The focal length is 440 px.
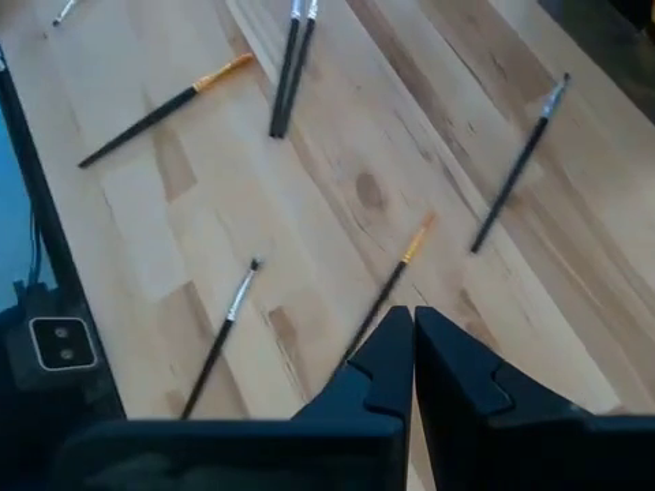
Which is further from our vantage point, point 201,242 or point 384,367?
point 201,242

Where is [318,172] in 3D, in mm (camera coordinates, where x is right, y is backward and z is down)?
(-6, -341, -56)

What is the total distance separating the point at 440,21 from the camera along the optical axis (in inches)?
13.04

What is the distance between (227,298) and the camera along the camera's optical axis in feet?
1.14

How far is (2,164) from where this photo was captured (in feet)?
5.59

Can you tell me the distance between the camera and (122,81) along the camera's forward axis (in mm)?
428

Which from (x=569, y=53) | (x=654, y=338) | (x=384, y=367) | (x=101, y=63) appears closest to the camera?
(x=384, y=367)

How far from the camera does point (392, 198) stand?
317 mm

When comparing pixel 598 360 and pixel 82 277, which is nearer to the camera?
pixel 598 360

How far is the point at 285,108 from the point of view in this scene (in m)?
0.36

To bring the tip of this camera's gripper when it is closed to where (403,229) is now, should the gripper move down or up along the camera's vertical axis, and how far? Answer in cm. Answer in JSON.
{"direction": "up", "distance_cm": 3.0}

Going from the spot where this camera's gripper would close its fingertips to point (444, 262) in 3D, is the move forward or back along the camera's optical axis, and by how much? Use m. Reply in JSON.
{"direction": "forward", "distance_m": 0.188}

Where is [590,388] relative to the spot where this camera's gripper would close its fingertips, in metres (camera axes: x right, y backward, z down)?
(0.136, -0.144, 0.068)

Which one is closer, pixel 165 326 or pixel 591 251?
pixel 591 251

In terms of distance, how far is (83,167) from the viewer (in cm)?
42.1

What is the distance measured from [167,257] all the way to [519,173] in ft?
0.91

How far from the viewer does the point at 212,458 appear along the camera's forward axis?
3.6 centimetres

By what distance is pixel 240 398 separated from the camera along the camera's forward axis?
327 millimetres

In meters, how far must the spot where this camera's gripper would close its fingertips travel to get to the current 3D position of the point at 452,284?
0.19

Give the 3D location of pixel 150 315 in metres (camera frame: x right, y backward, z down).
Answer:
(-0.138, -0.366, 0.056)

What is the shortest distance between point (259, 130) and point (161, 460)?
13.81 inches

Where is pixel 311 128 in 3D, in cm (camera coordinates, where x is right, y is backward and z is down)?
(-1.1, -35.1, -9.2)

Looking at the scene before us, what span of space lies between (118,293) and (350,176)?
21.4 cm

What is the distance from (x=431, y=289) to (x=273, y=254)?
0.400ft

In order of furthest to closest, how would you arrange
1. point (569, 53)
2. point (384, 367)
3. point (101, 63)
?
point (101, 63)
point (569, 53)
point (384, 367)

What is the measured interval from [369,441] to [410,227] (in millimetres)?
281

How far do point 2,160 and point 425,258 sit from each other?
6.215 ft
